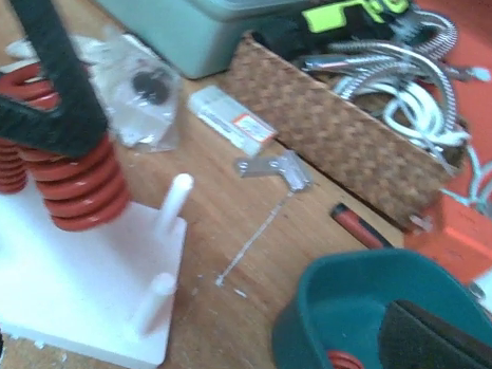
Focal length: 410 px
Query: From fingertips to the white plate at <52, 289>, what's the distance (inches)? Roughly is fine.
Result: 7
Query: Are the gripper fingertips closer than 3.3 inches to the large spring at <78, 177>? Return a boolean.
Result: true
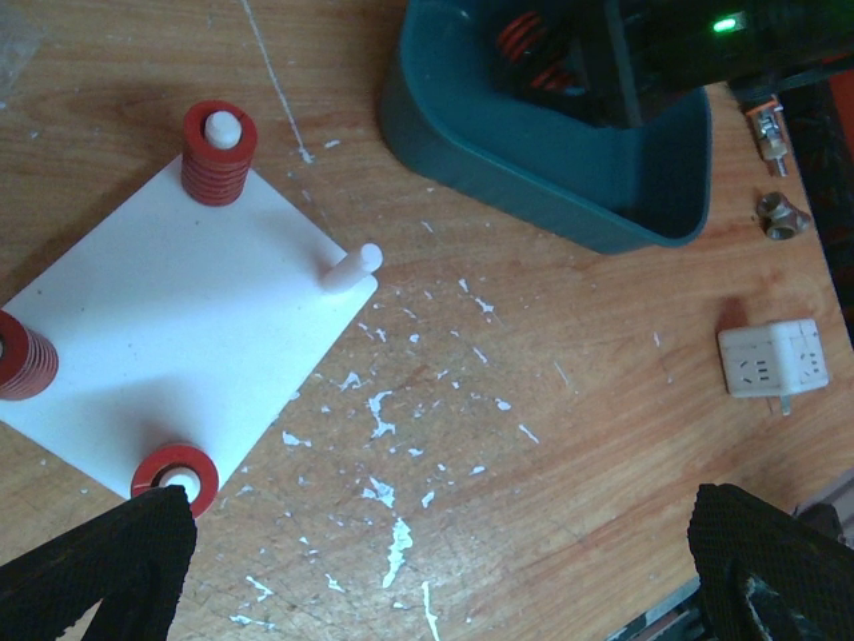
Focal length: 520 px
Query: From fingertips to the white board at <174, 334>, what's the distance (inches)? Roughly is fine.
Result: 8
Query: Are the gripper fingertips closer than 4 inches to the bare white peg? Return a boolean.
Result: false
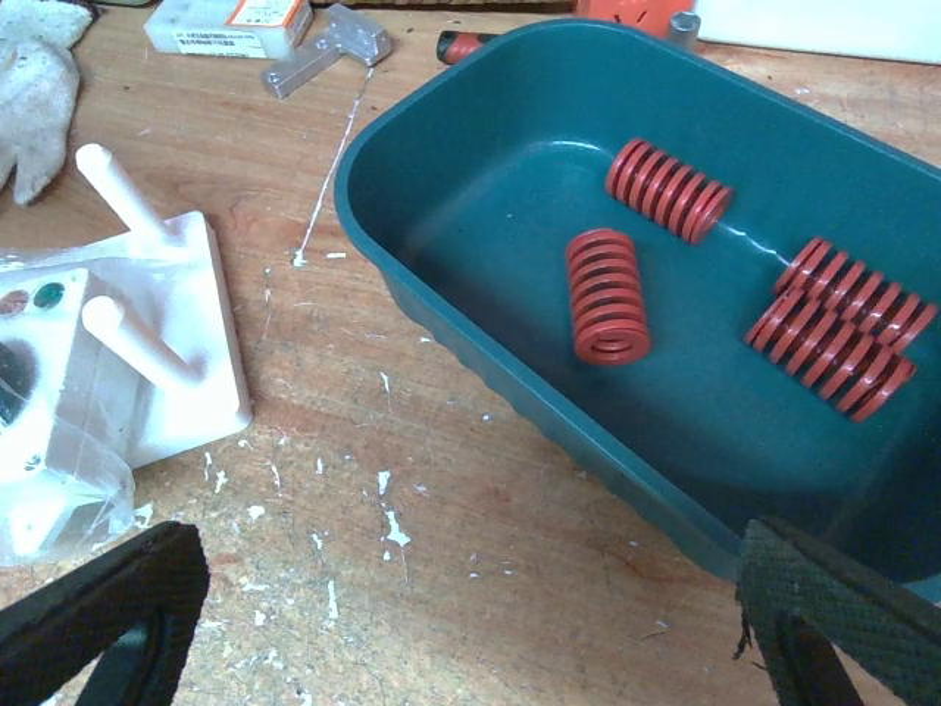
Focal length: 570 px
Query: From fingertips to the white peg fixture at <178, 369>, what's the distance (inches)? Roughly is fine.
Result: 7
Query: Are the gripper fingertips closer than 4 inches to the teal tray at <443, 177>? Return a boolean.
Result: false
